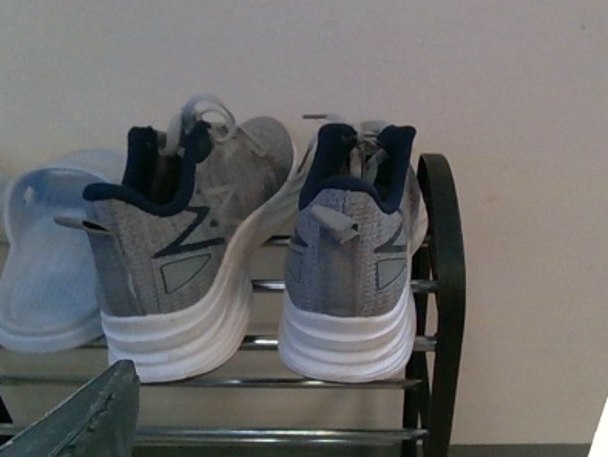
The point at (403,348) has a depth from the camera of 367 millimeters.
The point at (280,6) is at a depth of 460 millimeters.
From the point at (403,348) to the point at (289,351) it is 69 millimeters.
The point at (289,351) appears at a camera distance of 375 millimeters.
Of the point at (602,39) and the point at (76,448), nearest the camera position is the point at (76,448).
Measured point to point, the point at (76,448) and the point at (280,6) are 426 millimeters apart.
